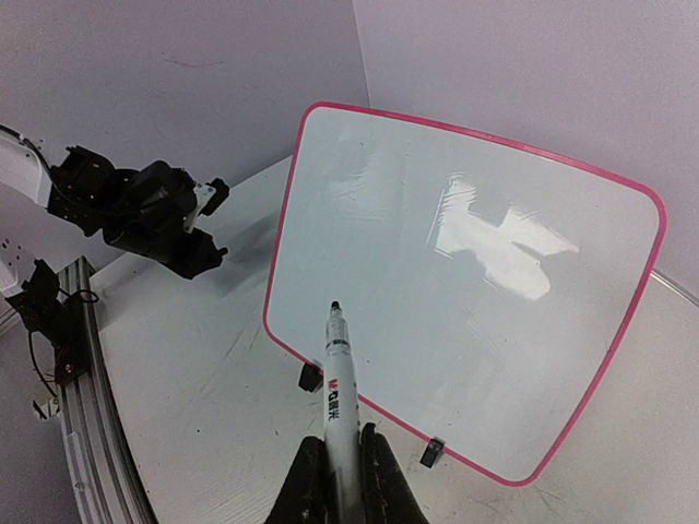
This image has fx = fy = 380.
Prompt: How far back from the lens is the point at (x=410, y=502)?
A: 6.3 cm
B: 3.4 cm
C: 1.0 cm
D: 1.8 cm
Response: A

Prompt: Camera distance of the point at (x=502, y=55)?
A: 49.9 cm
B: 74.9 cm
Response: A

Prompt: Determine the distance from the point at (x=364, y=335) to the point at (x=404, y=76).
A: 131.6 cm
B: 60.6 cm
Response: B

Prompt: So how far away from us is the point at (x=117, y=462) in this picture?
A: 88.3 cm
B: 37.0 cm
C: 23.9 cm
D: 57.2 cm
Response: B

Prompt: camera to the point at (x=200, y=161) distance pls
A: 41.7 cm
B: 122.4 cm
C: 71.5 cm
Response: C

Prompt: is the point at (x=404, y=76) closer than 130 cm to the camera
A: No
B: Yes
Response: B

Prompt: Where along the depth axis is the point at (x=651, y=215), counting from the camera?
A: 20.0 cm
B: 4.0 cm
C: 11.7 cm
D: 6.8 cm
Response: A

